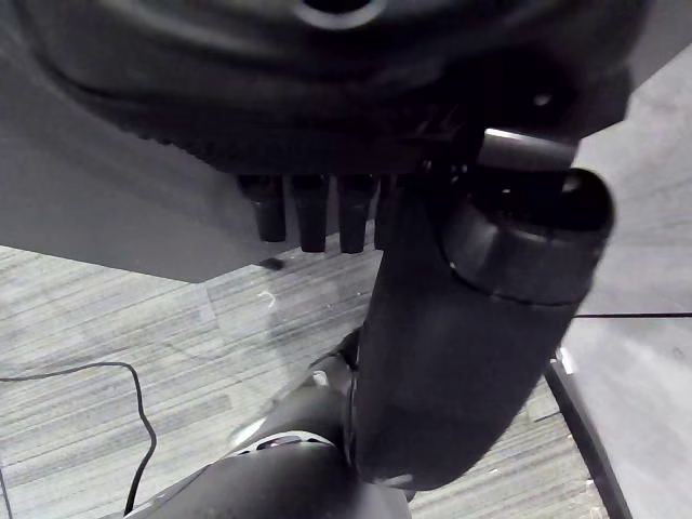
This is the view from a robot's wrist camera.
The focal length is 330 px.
What distance separates the point at <473, 475> from the camera? No need to be exact. Answer in a sentence.
That's 25 inches.
Which is the closer of the two, the point at <549, 348> or the point at <261, 42>? Tell me briefly.
The point at <261, 42>, by the look of it.
Depth reading at the point at <97, 205>? No need to be exact. Answer in a sentence.
That's 6 inches.
How far does the point at <406, 353> lie from the point of view of this shot? No need to be exact. Tell me briefly.
Close to 3 inches.
How much distance separates the camera from the point at <359, 391>? No need to be exact. Tell me briefly.
3 inches.
Would the point at <373, 152> be more than 1.1 inches from the camera in this shot? (yes/no)
Yes.
Please give distance of the point at <373, 152> from the point at <261, 42>. No need to be exact. Tell me briefly.
Approximately 1 inch.
